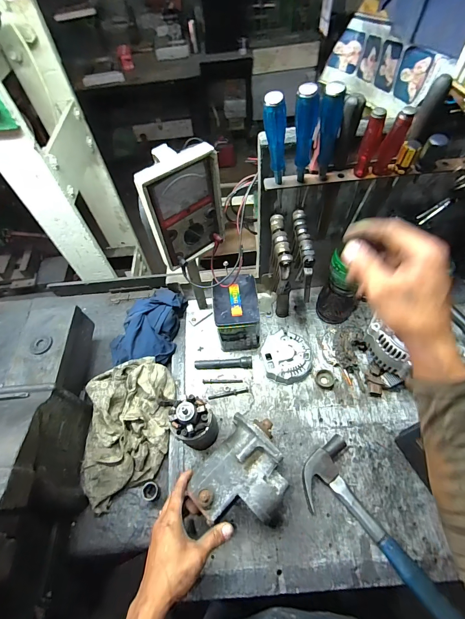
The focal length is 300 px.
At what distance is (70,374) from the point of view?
63.1 centimetres

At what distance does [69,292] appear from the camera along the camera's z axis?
0.85 meters

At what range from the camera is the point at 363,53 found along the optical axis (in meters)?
0.92

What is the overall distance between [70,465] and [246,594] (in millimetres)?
366

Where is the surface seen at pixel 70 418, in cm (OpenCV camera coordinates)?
(-30.4, 20.5, 57.3)

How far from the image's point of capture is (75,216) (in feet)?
2.62

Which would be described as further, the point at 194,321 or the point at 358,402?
the point at 194,321

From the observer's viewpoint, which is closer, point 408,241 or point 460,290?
point 408,241

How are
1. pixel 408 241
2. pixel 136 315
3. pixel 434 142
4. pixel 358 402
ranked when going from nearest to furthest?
pixel 408 241 → pixel 434 142 → pixel 358 402 → pixel 136 315

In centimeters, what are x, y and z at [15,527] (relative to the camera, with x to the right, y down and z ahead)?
(-32.3, 32.4, 45.3)

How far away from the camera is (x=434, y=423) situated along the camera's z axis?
287 millimetres

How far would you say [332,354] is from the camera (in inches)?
26.51

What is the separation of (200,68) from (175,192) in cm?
249.2

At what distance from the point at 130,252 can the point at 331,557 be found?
1197 millimetres

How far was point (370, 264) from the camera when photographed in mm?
294

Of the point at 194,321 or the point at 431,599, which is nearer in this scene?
the point at 431,599

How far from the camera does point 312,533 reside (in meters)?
0.52

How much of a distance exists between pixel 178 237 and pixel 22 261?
36.00 inches

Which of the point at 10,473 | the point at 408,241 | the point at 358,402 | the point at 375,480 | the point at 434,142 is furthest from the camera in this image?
the point at 358,402

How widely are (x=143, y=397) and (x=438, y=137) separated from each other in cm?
68.2

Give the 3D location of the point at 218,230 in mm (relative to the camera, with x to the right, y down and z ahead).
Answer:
(-26, -143, 550)

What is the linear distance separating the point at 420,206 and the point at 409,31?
1.336 feet

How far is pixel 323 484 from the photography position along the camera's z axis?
0.55 metres
